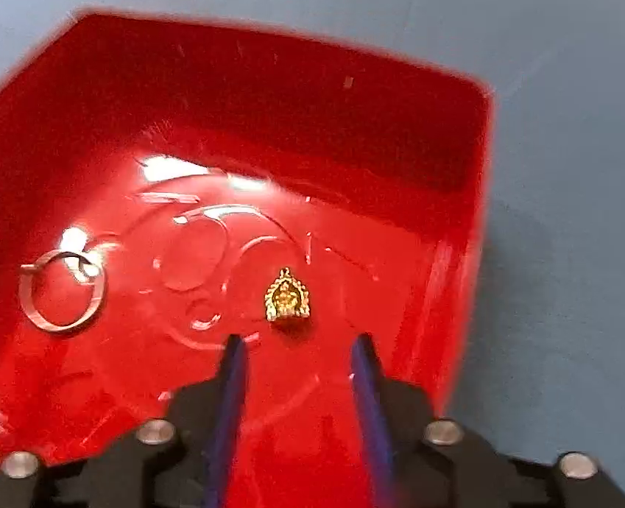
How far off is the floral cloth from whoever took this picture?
not visible
Point to a gold pendant.
(288, 297)
distance from camera to the surface at (19, 372)?
~7.1 inches
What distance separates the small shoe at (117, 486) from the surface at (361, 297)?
not in view
